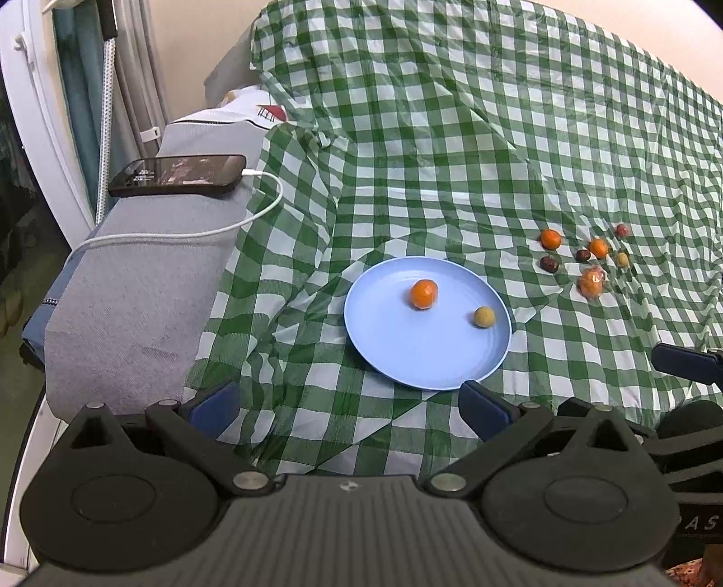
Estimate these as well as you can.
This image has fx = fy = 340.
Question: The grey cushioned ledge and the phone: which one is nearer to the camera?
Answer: Closer: the grey cushioned ledge

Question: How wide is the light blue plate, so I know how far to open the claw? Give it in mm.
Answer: roughly 195 mm

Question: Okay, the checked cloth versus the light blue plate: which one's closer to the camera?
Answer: Closer: the light blue plate

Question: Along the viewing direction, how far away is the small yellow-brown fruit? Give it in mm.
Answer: I'd estimate 378 mm.

